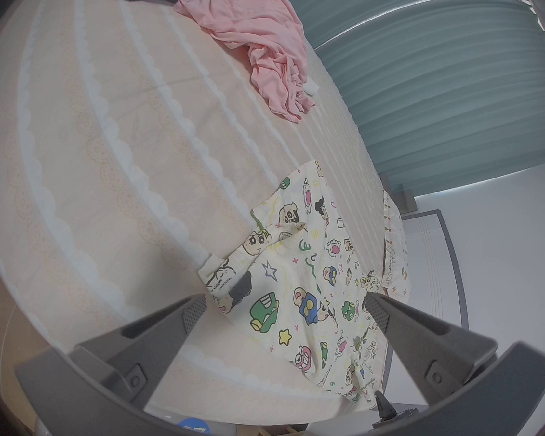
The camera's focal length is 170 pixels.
### Compared with the spot at pixel column 339, row 253, is the spot at pixel column 358, row 172 closer to the camera? Yes or no?
no

### Compared with the spot at pixel column 357, row 320, is the spot at pixel column 412, row 91 closer to the camera? Yes or no?
no

### Compared with the spot at pixel column 414, row 223, is the spot at pixel column 255, row 326 closer to the camera? Yes or no?
yes

### how far away is the spot at pixel column 167, row 158 from the camera in this shot
[meters]
~0.145m

### What distance separates the spot at pixel column 255, row 326 from the spot at pixel column 414, row 223 (meters)?
~1.584m

